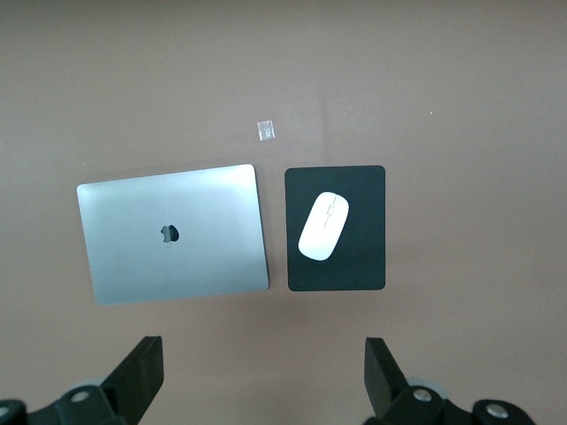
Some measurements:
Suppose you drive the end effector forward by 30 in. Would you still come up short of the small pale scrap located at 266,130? no
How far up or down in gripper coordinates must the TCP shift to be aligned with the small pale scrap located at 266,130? 6.5 in up
